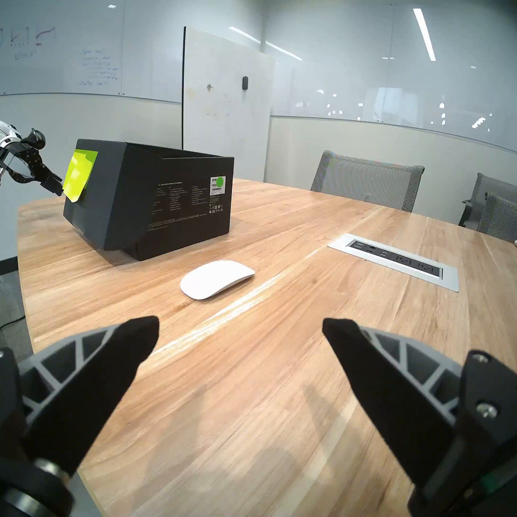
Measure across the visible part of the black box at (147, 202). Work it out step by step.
True size ~ 27.1 cm
Edges: (81, 193), (230, 214)
Size in pixels = sqrt((230 - 81)**2 + (214 - 193)**2) = 150 px
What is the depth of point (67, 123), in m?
1.683
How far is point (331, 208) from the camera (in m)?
0.822
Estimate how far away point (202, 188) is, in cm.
44.7
